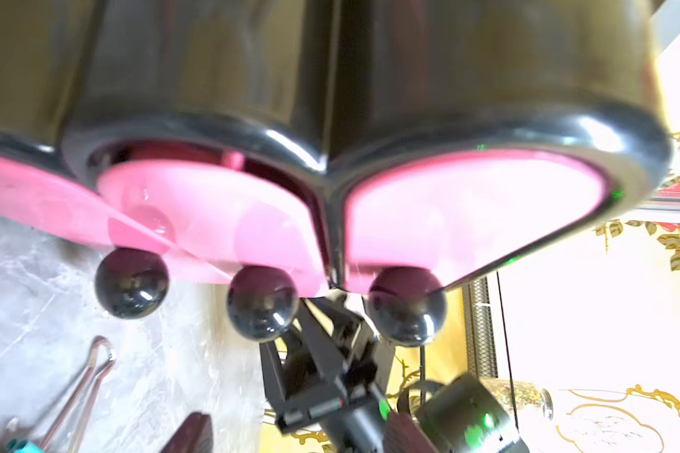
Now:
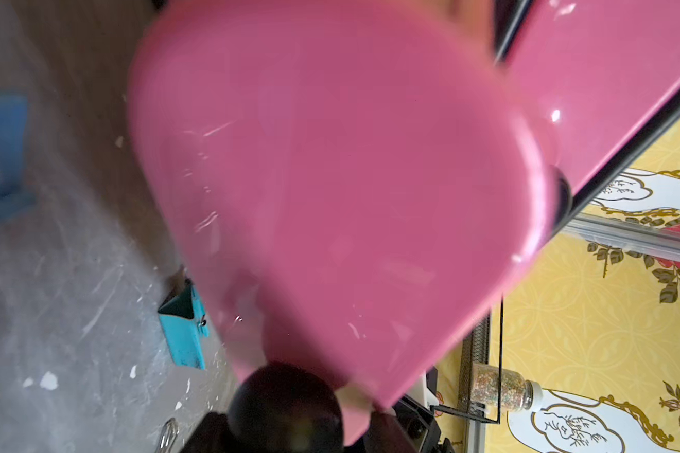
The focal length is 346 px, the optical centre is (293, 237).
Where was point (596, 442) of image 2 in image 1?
[632, 442]
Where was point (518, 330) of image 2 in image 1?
[525, 329]
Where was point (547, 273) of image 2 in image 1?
[546, 260]
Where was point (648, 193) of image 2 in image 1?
hidden
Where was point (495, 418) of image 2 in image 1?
hidden
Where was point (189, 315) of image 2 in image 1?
out of view
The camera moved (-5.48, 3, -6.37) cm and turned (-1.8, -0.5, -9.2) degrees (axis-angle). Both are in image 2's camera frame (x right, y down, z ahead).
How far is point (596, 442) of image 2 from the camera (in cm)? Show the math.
In image 1: (632, 442)
Lens distortion: small, but non-square pixels can throw off triangulation
Estimated depth ~ 65.9 cm
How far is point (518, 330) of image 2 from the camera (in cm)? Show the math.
In image 1: (525, 329)
Lens distortion: small
Without the rotation = (525, 329) rotated by (1.8, 0.5, 9.2) degrees = (510, 354)
Shift in y = 354 - 330 = 24 px
Pixels from centre = 354 - 237 = 117 px
Depth = (focal length * move down - pixels from centre * move ahead) / shift = (346 * 3 - 117 * (-6.37)) / 24 = (1038 - (-745.29)) / 24 = 1783.29 / 24 = 74.3 cm
